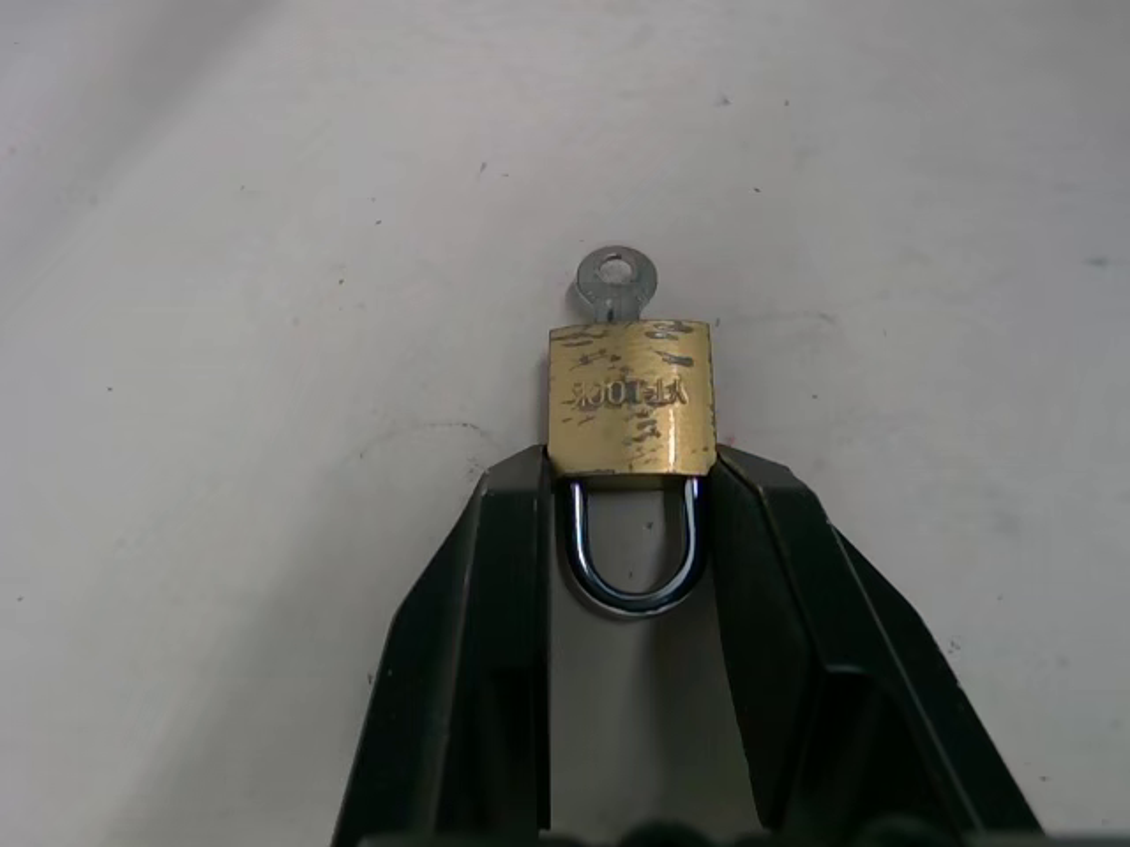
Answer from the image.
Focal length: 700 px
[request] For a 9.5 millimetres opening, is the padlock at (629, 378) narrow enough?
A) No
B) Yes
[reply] A
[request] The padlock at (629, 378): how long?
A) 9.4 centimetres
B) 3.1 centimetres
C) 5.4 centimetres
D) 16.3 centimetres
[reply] C
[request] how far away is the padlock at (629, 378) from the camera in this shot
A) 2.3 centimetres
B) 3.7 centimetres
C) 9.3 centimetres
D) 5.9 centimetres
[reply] C
